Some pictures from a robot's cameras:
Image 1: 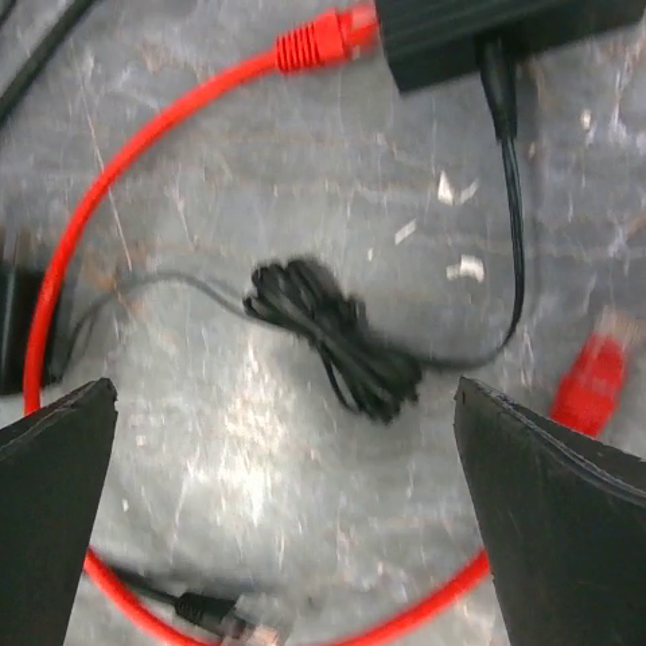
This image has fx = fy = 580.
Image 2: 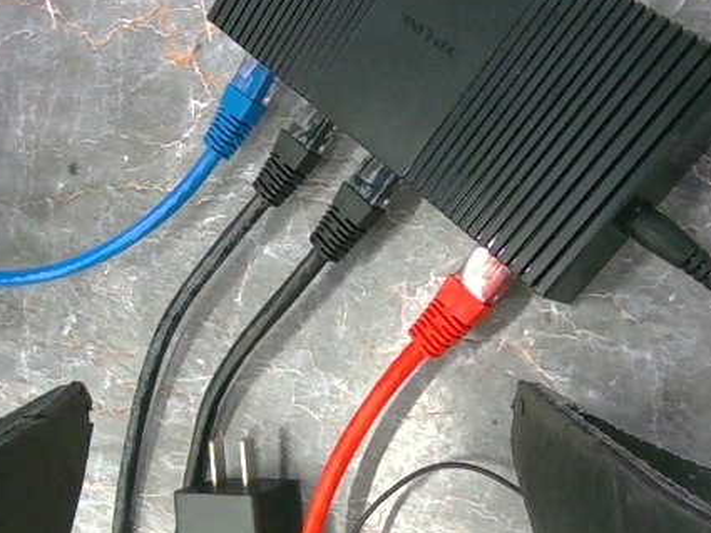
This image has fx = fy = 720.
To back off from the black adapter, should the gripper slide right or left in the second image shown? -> right
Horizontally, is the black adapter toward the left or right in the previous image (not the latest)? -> right
